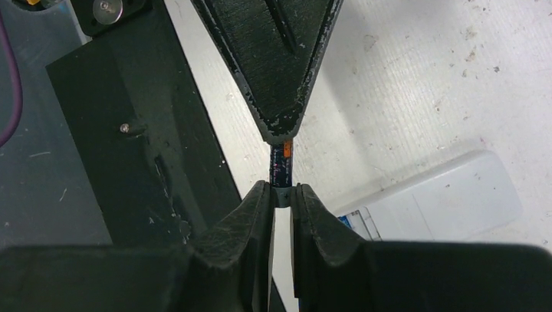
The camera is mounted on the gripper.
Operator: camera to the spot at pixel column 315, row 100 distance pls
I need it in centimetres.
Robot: 26.9 centimetres
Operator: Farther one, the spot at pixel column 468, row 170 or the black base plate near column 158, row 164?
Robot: the black base plate near column 158, row 164
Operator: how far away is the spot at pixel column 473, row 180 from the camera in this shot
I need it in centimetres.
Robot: 22.9 centimetres
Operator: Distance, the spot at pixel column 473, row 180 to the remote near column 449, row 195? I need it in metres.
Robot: 0.019 metres
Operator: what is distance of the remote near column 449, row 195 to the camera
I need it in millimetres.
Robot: 233 millimetres
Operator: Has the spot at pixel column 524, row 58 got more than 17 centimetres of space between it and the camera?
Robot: yes
